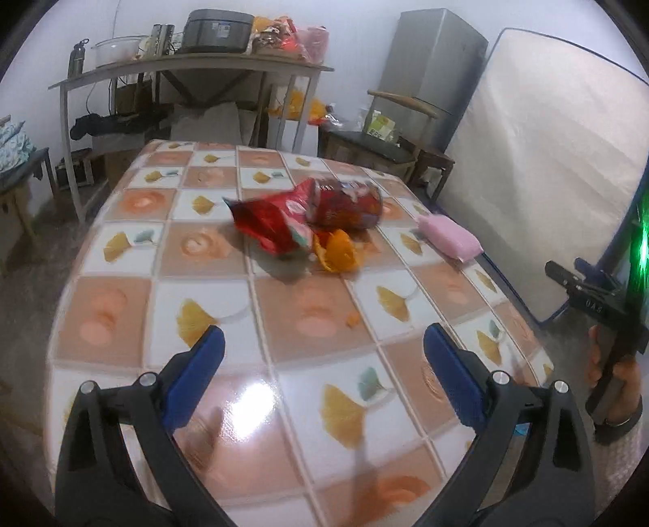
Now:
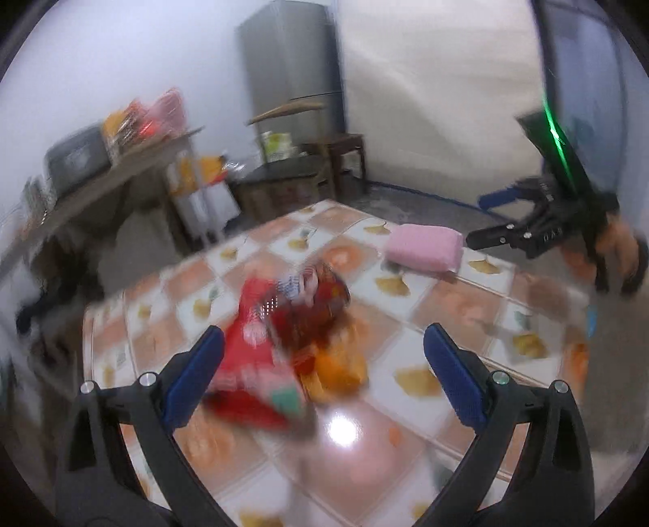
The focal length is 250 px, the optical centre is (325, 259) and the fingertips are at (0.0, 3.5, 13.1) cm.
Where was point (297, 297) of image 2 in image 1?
[348, 190]
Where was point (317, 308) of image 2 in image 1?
[356, 207]
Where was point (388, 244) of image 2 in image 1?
[424, 218]
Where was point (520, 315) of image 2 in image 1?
[494, 325]
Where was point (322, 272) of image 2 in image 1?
[373, 190]
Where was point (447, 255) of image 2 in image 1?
[462, 247]
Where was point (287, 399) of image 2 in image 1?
[300, 239]
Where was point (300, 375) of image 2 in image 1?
[315, 237]
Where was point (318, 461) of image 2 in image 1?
[281, 299]
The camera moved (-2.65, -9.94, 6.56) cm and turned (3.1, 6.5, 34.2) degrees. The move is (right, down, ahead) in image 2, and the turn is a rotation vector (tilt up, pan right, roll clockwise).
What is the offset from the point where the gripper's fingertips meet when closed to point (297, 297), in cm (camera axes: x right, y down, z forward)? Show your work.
In image 1: (348, 190)
Lens distortion: small
Corrected for the turn = (348, 190) rotated by (-3.1, -6.5, -34.2) degrees = (283, 211)
Disparity in y = 211 - 297 = -86 px
Pixels from centre = 211 - 259 = -48 px
Depth = (focal length * move down - pixels from centre * move ahead) / disparity = (250 * (-9.94) - (-48) * 6.56) / (-86) = (-2485 - (-314.88)) / (-86) = -2170.12 / (-86) = 25.2 cm
Right of the camera = (x - centre x) * depth / focal length = (297 - 325) * 25.2 / 250 = -2.8 cm
Down from the camera = (y - centre y) * depth / focal length = (297 - 259) * 25.2 / 250 = 3.8 cm
From the fingertips = (right, down, depth) - fingertips = (-2.8, 3.8, 25.2) - (0.0, 3.5, 13.1) = (-2.8, 0.3, 12.1) cm
If I closed now, would that point be between the fingertips? no
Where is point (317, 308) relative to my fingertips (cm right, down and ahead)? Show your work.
In image 1: (356, 207)
Lens distortion: small
Corrected for the turn = (356, 207) rotated by (-3.1, -6.5, -34.2) degrees = (299, 220)
Disparity in y = 220 - 308 = -88 px
Pixels from centre = 220 - 259 = -39 px
Depth = (focal length * move down - pixels from centre * move ahead) / disparity = (250 * (-9.94) - (-39) * 6.56) / (-88) = (-2485 - (-255.84)) / (-88) = -2229.16 / (-88) = 25.3 cm
Right of the camera = (x - centre x) * depth / focal length = (317 - 325) * 25.3 / 250 = -0.8 cm
Down from the camera = (y - centre y) * depth / focal length = (308 - 259) * 25.3 / 250 = 5.0 cm
From the fingertips = (right, down, depth) - fingertips = (-0.8, 5.0, 25.3) - (0.0, 3.5, 13.1) = (-0.8, 1.5, 12.2) cm
If I closed now, would that point be between the fingertips? no
